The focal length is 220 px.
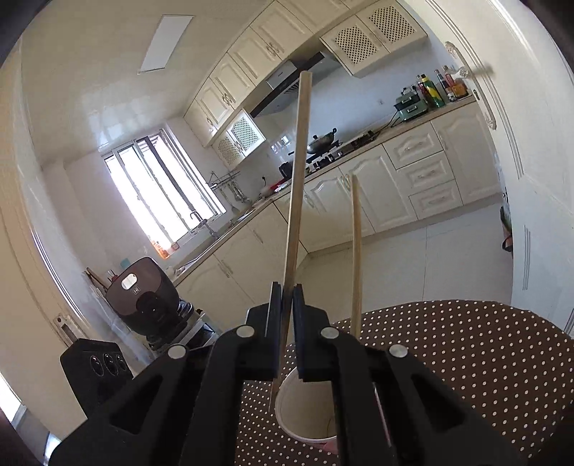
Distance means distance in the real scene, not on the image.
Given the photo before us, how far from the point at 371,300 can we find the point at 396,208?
75.8cm

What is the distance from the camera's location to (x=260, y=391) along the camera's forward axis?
0.281m

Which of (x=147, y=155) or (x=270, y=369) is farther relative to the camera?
(x=147, y=155)

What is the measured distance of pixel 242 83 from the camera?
170.7 cm

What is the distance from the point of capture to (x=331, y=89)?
1.710m

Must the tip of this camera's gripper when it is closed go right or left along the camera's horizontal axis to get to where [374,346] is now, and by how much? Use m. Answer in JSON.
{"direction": "right", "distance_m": 0.114}

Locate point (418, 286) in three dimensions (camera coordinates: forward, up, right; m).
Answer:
(1.083, -0.300, 0.759)

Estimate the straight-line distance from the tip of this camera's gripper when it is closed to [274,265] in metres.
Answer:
1.865

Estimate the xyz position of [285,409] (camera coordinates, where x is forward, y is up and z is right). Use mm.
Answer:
(128, -131, -1)

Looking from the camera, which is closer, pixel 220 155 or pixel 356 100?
pixel 356 100

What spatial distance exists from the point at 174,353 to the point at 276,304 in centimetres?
5.2

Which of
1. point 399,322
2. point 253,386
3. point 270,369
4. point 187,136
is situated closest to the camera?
point 270,369

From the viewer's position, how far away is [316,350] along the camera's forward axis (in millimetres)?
74

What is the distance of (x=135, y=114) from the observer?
1599mm

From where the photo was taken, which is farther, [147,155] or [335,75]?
[147,155]

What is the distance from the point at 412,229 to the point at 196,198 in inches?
86.68

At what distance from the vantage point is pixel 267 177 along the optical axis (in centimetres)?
270.6

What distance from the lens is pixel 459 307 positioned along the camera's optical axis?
7.80 inches

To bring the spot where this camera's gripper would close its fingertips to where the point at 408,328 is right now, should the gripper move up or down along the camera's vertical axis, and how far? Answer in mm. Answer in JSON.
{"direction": "down", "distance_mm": 84}

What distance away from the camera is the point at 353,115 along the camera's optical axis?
1.771m

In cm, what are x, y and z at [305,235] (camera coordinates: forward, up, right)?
(221.9, -1.1, 19.1)

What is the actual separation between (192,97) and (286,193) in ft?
5.350

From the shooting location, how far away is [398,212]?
157.5 cm

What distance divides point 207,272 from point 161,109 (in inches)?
73.58

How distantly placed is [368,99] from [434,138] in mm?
788

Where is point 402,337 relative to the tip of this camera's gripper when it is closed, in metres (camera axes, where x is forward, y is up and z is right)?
(0.100, -0.093, 0.145)

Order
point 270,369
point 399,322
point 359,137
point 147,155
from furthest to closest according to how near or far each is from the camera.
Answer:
point 147,155
point 359,137
point 399,322
point 270,369
